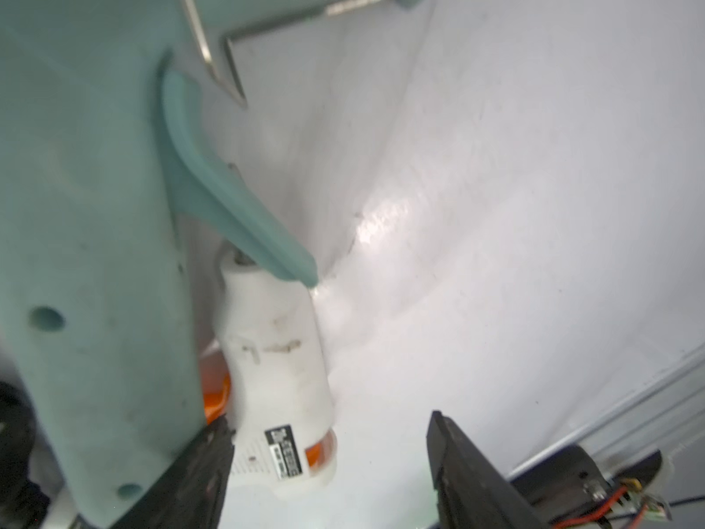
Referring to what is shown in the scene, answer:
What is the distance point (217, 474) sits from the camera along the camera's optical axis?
7.7 centimetres

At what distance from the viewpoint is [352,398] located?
0.447ft

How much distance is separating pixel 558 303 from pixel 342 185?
0.386ft

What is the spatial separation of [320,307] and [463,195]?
63 mm

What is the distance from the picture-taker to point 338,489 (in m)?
0.166

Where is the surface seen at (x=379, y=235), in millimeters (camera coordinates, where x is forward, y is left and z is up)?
(104, -9, 9)

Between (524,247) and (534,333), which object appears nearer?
(524,247)

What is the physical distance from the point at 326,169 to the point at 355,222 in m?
0.019

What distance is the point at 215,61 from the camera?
0.232ft

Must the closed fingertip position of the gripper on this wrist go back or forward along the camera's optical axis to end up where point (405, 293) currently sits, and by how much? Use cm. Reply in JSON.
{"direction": "forward", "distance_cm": 2.3}

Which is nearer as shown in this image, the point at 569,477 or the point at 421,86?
the point at 421,86

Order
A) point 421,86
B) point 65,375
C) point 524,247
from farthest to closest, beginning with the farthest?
point 524,247, point 421,86, point 65,375

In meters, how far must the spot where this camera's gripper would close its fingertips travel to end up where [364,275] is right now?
0.050

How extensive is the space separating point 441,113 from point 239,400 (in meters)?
0.105

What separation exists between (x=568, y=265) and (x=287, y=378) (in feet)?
0.409

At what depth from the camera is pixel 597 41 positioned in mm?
94

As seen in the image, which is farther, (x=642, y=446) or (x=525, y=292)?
(x=642, y=446)

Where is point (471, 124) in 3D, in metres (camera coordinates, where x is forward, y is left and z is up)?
(0.095, -0.037, 0.041)

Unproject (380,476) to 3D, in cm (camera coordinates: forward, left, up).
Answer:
(17.1, -1.5, -11.3)

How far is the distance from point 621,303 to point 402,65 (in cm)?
15.5

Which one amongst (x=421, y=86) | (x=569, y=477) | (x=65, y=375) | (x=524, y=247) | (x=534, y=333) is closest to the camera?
(x=65, y=375)

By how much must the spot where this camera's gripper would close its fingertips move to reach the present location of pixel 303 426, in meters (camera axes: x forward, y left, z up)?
(0.008, 0.012, -0.003)

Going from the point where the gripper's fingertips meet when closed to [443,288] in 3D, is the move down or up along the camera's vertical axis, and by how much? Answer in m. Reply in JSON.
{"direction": "up", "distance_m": 0.042}

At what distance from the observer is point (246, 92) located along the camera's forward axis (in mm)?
75

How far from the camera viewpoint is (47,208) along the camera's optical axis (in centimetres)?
4.8

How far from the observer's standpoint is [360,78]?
3.19 inches

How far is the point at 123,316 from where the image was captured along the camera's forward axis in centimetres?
5.9
